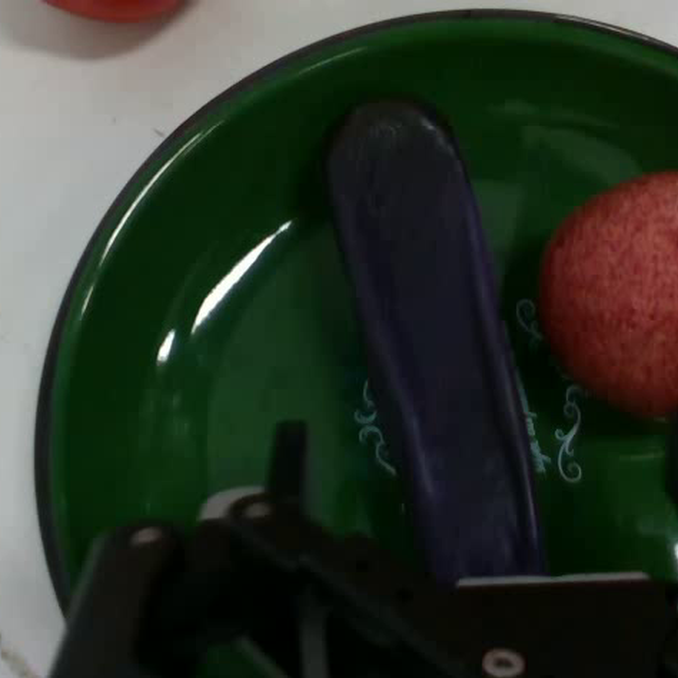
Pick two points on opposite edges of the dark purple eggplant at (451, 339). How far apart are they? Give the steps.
Actual size ≈ 3.4 cm
Edge pixels: (368, 358), (505, 328)
Apparent size = √((505 − 368)² + (358 − 328)²) = 140 px
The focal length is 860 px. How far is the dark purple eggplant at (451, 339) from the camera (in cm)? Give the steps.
Depth = focal length × actual size ÷ apparent size = 860 × 3.4 ÷ 140 = 20.9 cm
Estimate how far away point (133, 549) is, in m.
0.13
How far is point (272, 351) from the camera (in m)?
0.24
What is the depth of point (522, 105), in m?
0.24
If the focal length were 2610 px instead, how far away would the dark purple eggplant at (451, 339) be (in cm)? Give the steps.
Depth = focal length × actual size ÷ apparent size = 2610 × 3.4 ÷ 140 = 63.4 cm
